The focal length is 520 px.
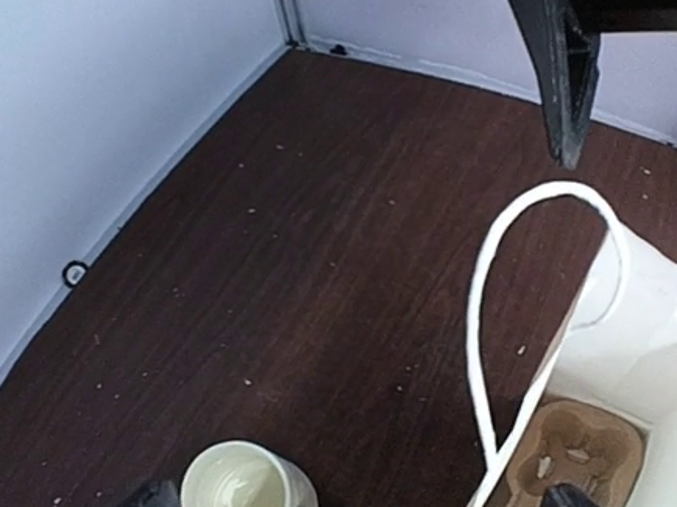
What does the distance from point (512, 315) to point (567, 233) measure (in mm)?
126

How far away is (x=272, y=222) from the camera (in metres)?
0.63

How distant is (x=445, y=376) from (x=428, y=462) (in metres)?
0.09

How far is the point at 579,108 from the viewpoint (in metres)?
0.19

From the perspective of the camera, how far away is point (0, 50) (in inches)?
18.23

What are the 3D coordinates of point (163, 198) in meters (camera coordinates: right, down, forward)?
(-0.239, -0.073, 0.685)

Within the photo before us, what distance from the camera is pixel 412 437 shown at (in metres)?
0.46

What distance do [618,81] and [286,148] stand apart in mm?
483

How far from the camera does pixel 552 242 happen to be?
551mm

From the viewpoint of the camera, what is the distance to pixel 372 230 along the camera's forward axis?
23.57 inches

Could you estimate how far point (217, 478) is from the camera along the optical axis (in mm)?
406

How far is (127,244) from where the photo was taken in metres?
0.65

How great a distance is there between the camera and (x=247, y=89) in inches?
31.43

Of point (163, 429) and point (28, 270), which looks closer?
point (163, 429)

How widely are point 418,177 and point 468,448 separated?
0.33 m

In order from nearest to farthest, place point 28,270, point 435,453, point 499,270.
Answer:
point 435,453 < point 499,270 < point 28,270

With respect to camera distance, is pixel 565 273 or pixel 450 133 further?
pixel 450 133

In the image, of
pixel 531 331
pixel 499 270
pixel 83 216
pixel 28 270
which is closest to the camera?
pixel 531 331

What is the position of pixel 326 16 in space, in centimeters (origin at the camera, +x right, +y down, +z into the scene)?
(-2.2, -40.3, 83.3)

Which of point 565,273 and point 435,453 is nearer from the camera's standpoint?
point 435,453

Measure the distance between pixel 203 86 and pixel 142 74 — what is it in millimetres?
122

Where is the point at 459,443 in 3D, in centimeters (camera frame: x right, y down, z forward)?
(10.9, 17.3, 44.6)

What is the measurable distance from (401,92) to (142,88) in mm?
367
